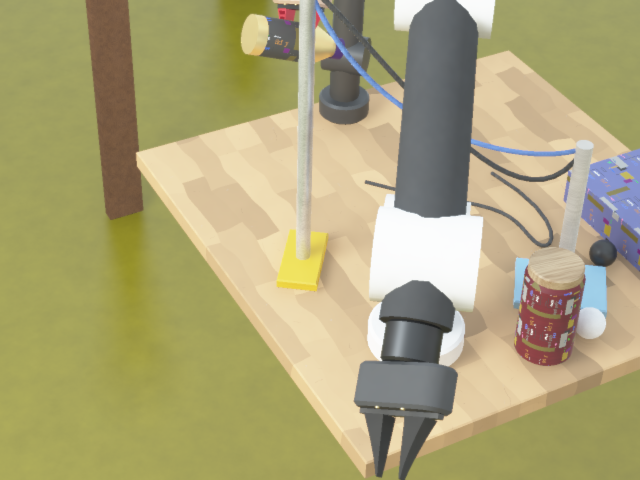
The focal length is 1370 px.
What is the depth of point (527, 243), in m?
2.01
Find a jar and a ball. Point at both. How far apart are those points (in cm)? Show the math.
Jar: pixel (550, 306), depth ≈ 173.9 cm
Ball: pixel (590, 323), depth ≈ 182.6 cm
Difference across the image ≈ 7.3 cm
Depth difference = 182.6 − 173.9 = 8.7 cm
Total distance = √(difference across the image² + depth difference²) = √(7.3² + 8.7²) = 11.4 cm
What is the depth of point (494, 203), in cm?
208.8
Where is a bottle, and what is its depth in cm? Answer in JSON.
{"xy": [283, 39], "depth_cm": 182.7}
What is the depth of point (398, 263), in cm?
136.6
